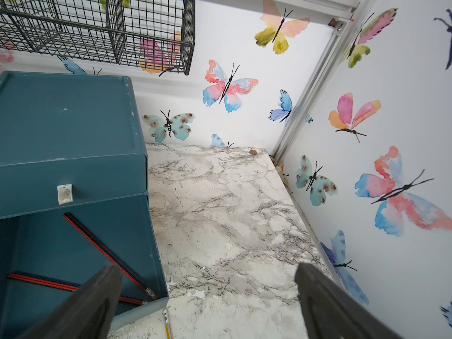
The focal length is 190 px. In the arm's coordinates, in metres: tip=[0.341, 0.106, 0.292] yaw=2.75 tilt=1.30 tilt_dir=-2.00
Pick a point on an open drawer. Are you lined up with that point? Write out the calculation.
Open drawer: at (53, 249)
Where the gripper would land if lowered vertically: below the image
Offset right in the image ≈ -0.185 m
Offset up in the image ≈ 0.089 m
Image right, in the arm's axes = (cos(yaw), sin(yaw)) = (cos(2.75), sin(2.75)) = (-0.924, 0.382)
Image up, in the arm's axes = (-sin(yaw), cos(yaw)) = (-0.382, -0.924)
Move = offset right × image right + offset up × image up = -0.185 × (-0.924, 0.382) + 0.089 × (-0.382, -0.924) = (0.137, -0.153) m
Goal = tip + move = (0.341, 0.106) + (0.137, -0.153) = (0.478, -0.047) m
Length of the move = √(0.137² + (-0.153)²) = 0.205 m
Lined up (within 0.02 m)? 0.205 ≥ 0.02, so no
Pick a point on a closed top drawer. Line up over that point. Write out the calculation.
Closed top drawer: at (18, 188)
Where the gripper would land if lowered vertically: below the image
Offset right in the image ≈ -0.186 m
Offset up in the image ≈ 0.095 m
Image right, in the arm's axes = (cos(yaw), sin(yaw)) = (cos(2.75), sin(2.75)) = (-0.924, 0.382)
Image up, in the arm's axes = (-sin(yaw), cos(yaw)) = (-0.382, -0.924)
Move = offset right × image right + offset up × image up = -0.186 × (-0.924, 0.382) + 0.095 × (-0.382, -0.924) = (0.136, -0.159) m
Goal = tip + move = (0.341, 0.106) + (0.136, -0.159) = (0.477, -0.053) m
Length of the move = √(0.136² + (-0.159)²) = 0.209 m
Lined up already (within 0.02 m)? 0.209 ≥ 0.02, so no
